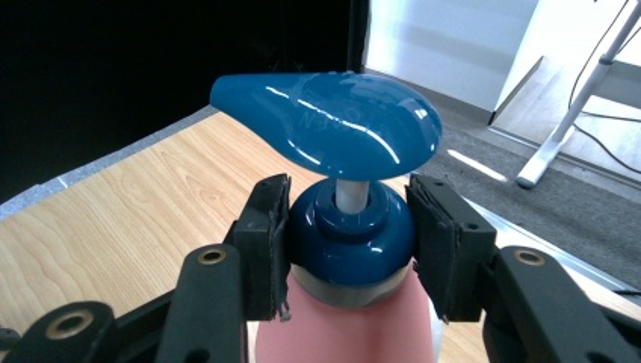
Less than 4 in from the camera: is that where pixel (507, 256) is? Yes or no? Yes
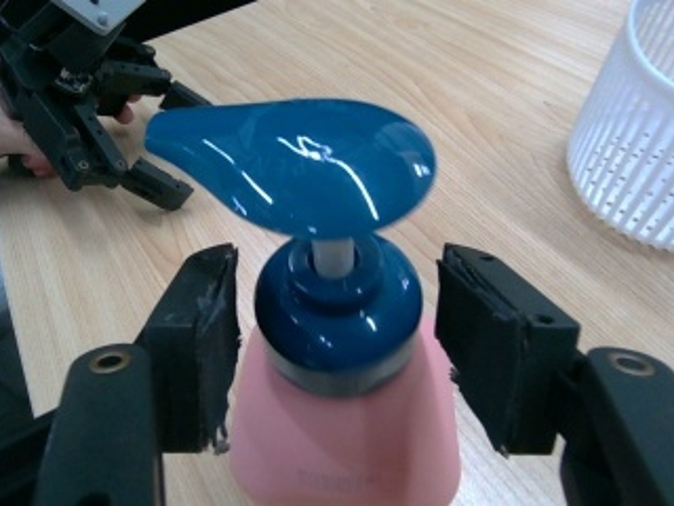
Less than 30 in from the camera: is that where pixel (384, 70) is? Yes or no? Yes
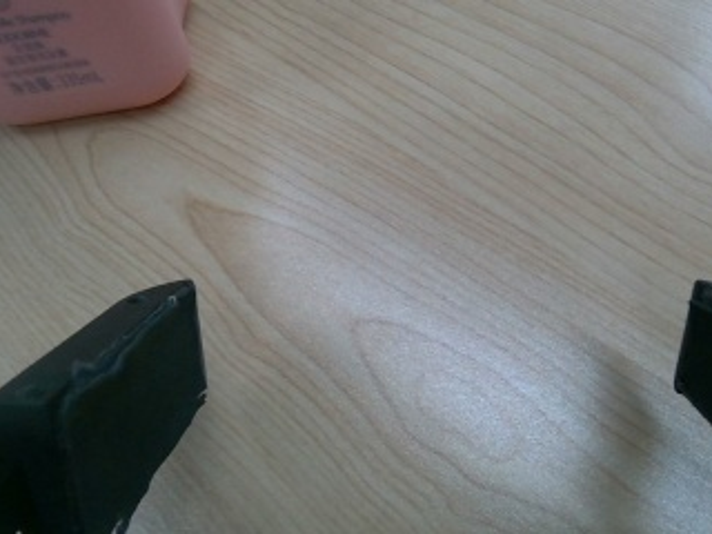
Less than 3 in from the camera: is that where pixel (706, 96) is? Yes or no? No
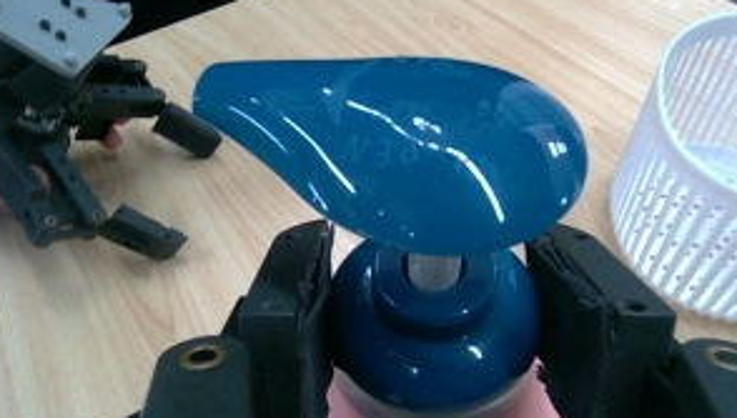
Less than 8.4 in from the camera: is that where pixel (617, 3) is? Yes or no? No
